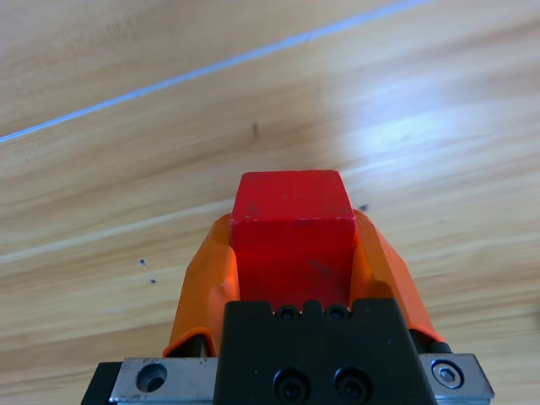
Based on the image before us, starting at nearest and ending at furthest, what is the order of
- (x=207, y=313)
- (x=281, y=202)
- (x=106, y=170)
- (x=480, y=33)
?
1. (x=207, y=313)
2. (x=281, y=202)
3. (x=480, y=33)
4. (x=106, y=170)

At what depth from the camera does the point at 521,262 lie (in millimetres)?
187

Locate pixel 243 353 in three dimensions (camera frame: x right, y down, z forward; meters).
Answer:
(-0.005, 0.029, 0.065)

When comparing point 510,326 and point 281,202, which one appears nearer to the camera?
point 281,202

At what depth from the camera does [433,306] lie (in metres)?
0.205

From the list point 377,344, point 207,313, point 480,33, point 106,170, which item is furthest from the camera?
point 106,170

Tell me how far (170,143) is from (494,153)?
161mm

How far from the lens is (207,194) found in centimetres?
18.2

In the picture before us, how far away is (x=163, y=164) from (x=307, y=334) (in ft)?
0.443

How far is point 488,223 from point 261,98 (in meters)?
0.138

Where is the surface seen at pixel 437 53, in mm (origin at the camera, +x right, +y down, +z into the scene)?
(73, -66, 143)

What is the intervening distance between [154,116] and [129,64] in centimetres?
2.5

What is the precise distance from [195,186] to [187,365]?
11.9 cm

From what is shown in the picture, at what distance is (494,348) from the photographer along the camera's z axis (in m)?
0.218

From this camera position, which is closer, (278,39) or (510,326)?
(278,39)

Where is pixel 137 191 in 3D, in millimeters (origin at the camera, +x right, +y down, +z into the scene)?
(-73, -8, 184)

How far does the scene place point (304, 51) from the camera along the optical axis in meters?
0.146

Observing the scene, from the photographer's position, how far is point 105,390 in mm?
71

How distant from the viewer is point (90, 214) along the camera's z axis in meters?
0.193

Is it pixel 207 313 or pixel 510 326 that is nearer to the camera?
pixel 207 313

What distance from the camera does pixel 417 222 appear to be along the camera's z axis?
180mm

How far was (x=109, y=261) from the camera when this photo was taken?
0.208 metres

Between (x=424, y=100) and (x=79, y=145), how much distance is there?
17.4cm
